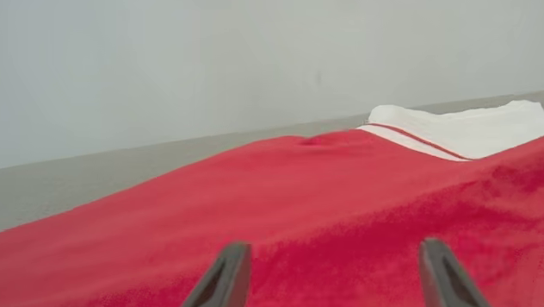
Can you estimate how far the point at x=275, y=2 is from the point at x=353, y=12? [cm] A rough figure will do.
10cm

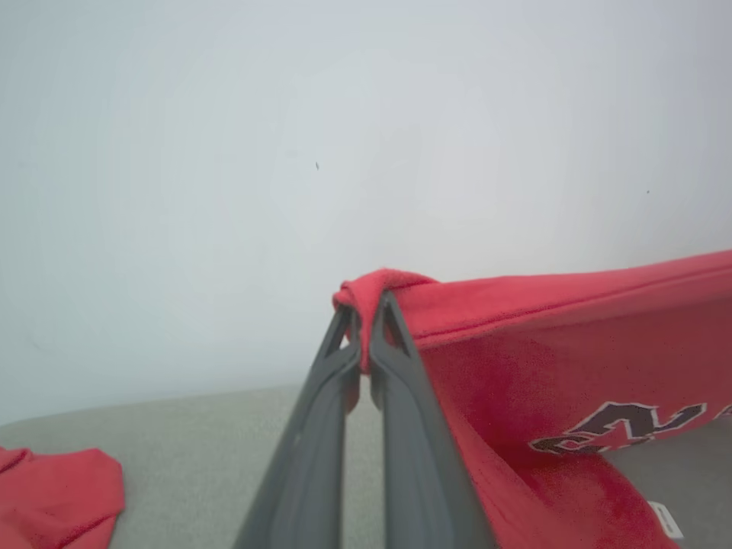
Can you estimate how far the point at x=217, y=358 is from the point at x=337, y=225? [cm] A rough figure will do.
28cm

